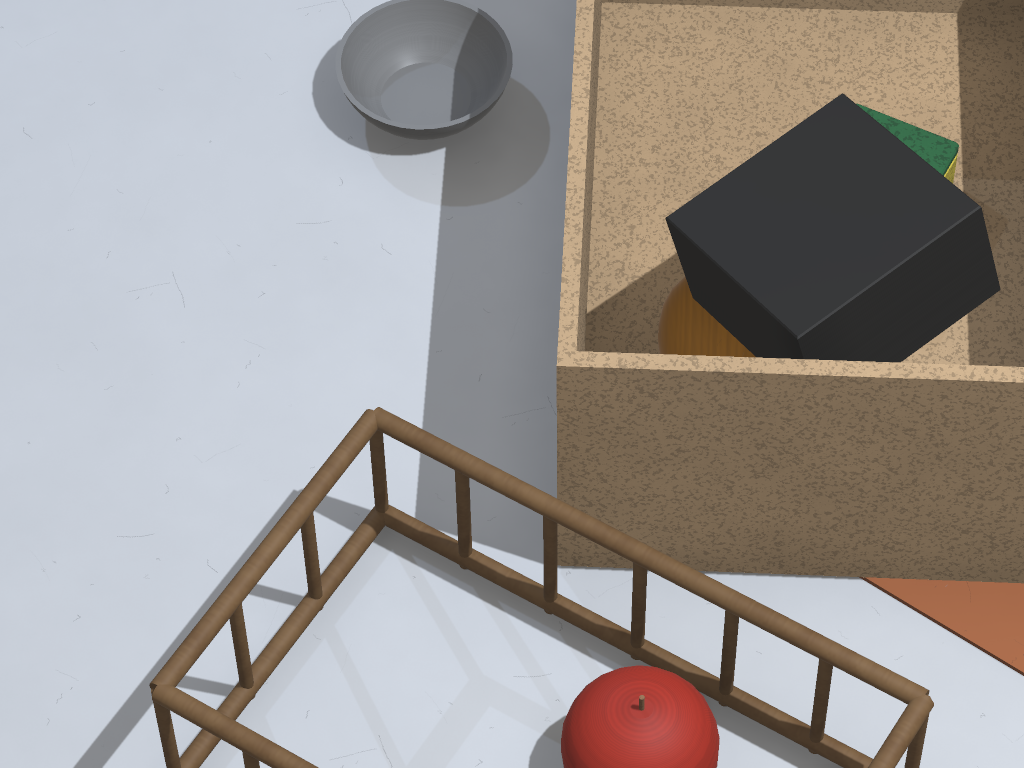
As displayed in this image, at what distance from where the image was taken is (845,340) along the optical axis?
1526 millimetres

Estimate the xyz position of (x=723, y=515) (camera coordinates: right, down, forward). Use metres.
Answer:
(0.102, 0.063, 1.571)

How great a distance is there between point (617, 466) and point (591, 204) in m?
0.23

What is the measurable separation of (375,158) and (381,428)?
0.26m

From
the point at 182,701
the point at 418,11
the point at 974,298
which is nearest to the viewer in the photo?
the point at 182,701

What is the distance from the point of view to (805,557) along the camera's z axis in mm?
1598

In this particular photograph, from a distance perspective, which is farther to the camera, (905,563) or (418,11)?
(418,11)

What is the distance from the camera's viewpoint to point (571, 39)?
1819 millimetres

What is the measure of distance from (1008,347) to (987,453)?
18.1 centimetres

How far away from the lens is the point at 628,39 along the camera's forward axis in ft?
5.94

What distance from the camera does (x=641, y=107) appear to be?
70.17 inches

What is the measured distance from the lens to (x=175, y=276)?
5.664 feet

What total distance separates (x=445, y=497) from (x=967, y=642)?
0.27 meters

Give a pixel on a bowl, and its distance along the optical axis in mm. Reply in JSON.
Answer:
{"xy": [424, 66], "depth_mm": 1804}

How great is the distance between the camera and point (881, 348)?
154.5 cm

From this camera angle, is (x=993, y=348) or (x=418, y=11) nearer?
(x=993, y=348)

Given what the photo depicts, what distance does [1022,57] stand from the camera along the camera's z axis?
1800 millimetres

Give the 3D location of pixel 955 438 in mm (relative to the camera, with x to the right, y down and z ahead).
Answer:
(205, 25, 1507)
